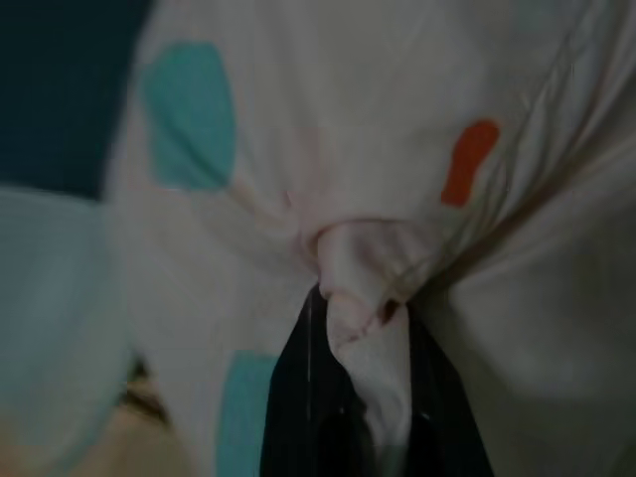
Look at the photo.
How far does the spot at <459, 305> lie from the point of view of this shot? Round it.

0.09 m.

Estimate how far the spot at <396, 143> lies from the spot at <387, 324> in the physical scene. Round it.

0.03 m.

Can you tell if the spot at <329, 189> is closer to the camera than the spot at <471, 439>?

No.

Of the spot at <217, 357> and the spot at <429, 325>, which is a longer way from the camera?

The spot at <217, 357>.

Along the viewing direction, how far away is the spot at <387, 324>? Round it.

0.07 m.

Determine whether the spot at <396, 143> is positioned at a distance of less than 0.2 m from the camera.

Yes.

